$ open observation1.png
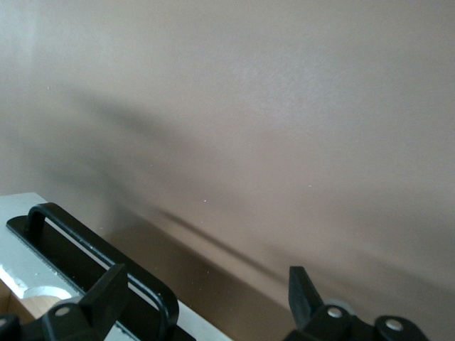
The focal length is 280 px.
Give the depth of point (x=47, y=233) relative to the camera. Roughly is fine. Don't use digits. ten inches
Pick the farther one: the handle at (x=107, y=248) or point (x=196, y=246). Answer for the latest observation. point (x=196, y=246)
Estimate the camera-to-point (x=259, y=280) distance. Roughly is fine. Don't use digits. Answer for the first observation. twelve inches
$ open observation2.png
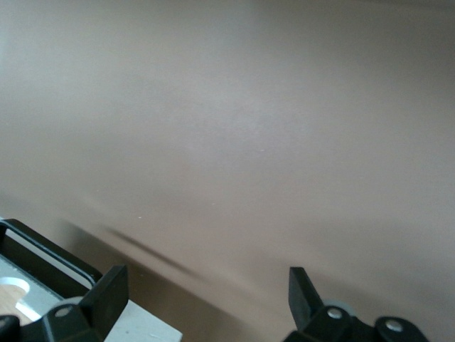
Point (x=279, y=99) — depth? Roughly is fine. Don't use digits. fourteen inches
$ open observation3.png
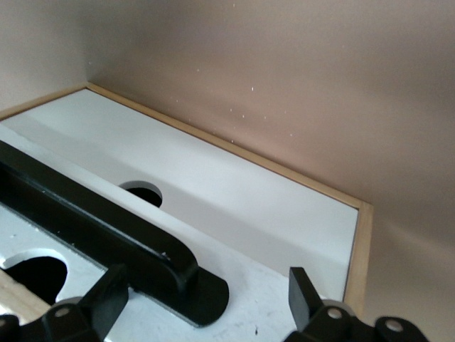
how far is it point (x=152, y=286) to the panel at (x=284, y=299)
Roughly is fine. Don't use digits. three inches
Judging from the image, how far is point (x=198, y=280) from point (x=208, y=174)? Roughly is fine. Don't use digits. four inches
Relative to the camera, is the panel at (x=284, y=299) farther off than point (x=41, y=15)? no
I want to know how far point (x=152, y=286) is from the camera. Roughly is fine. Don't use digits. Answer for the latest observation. six inches
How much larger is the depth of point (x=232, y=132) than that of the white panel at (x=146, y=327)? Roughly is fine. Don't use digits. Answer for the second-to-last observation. four inches
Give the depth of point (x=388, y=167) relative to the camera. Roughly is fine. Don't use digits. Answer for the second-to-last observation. thirteen inches
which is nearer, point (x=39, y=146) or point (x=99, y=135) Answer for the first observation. point (x=99, y=135)
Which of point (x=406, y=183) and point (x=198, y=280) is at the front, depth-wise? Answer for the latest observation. point (x=198, y=280)
